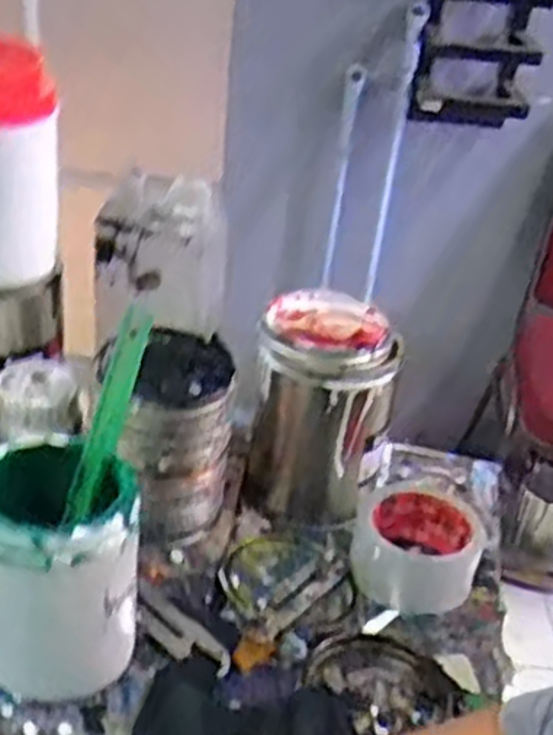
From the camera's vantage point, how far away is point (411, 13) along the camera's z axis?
1799 mm

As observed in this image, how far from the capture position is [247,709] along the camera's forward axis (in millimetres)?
621

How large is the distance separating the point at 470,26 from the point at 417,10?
10.1 centimetres

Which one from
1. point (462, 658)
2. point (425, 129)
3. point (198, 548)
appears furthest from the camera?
point (425, 129)

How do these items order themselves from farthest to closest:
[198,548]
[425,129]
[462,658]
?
[425,129], [198,548], [462,658]

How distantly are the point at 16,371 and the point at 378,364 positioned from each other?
27.0 cm

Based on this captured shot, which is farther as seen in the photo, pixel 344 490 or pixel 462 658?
pixel 344 490

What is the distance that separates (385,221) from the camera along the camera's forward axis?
2.290 metres

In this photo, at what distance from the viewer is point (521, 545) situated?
2053mm

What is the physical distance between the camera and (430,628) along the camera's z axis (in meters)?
0.712

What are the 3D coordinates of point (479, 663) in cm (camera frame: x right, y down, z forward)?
(14.3, 20.9, 68.2)

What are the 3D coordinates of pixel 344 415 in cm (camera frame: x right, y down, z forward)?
(5.2, 3.8, 75.5)

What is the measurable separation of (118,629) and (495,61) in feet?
4.679

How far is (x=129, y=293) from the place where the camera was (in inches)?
31.14

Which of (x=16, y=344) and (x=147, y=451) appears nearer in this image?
(x=147, y=451)

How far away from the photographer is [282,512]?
82.7cm

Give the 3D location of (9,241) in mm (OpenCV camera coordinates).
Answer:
(-199, -93, 731)

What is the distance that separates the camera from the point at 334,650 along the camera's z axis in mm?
669

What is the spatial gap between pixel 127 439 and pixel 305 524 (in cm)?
21.9

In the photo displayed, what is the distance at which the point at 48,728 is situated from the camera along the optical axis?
58.1cm

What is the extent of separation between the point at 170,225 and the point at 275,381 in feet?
0.466

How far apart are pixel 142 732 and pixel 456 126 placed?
5.204ft

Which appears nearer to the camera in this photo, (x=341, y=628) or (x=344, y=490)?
(x=341, y=628)
